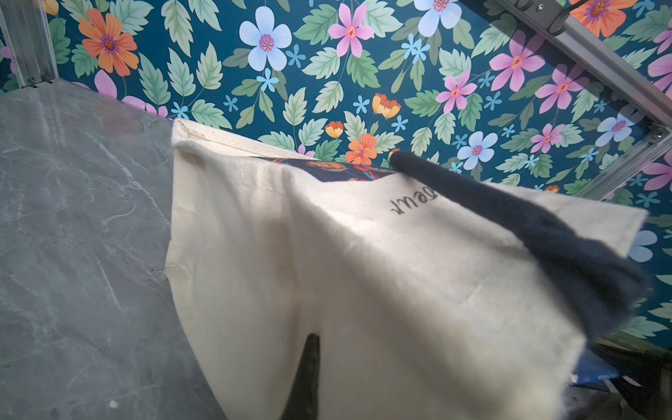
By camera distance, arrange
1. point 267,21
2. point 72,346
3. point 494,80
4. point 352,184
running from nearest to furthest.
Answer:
point 352,184 < point 72,346 < point 267,21 < point 494,80

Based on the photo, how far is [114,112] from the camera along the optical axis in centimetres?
39.7

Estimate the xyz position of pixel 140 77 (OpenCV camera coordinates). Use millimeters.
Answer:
(-338, -231, 429)

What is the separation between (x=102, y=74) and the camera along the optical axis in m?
0.424

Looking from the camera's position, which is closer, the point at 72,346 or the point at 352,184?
the point at 352,184

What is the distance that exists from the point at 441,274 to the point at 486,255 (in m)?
0.016

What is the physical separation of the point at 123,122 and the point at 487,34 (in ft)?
2.099

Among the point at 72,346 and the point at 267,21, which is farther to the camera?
the point at 267,21

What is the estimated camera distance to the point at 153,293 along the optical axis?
228mm

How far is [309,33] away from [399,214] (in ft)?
1.427

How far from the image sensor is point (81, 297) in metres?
0.203

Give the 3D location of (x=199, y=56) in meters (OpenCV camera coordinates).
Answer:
(-0.222, -0.258, 0.415)

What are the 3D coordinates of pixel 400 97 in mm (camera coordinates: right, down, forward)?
(151, -215, 469)

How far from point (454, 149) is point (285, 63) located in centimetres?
40.4

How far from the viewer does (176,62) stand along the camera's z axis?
419mm

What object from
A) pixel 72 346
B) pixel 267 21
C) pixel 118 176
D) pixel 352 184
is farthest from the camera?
pixel 267 21

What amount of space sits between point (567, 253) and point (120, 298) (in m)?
0.300

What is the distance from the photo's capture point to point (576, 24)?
376 mm

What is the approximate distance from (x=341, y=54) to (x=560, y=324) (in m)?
0.472

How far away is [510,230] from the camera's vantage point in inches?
2.84

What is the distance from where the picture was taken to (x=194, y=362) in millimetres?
203

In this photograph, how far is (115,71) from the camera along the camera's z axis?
1.386 feet

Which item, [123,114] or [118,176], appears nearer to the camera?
[118,176]
